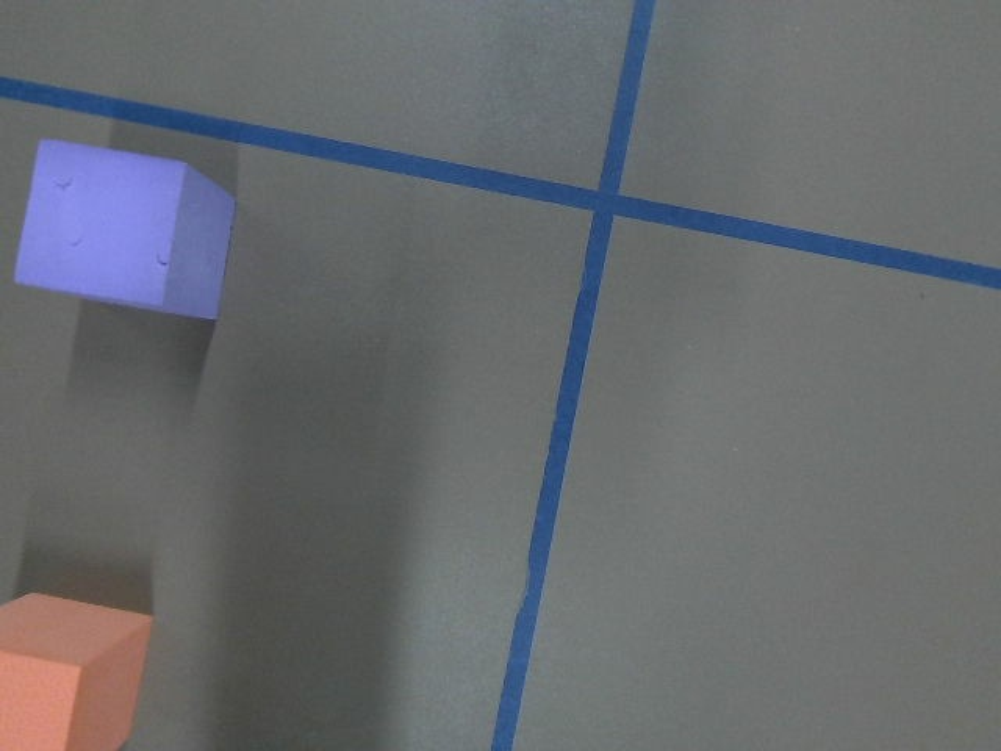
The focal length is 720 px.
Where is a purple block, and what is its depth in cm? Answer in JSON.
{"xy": [127, 227], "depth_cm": 29.5}
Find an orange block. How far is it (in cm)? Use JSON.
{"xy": [71, 656], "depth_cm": 29.8}
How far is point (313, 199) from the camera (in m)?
0.358
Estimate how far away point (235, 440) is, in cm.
35.5
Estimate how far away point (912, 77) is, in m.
0.366
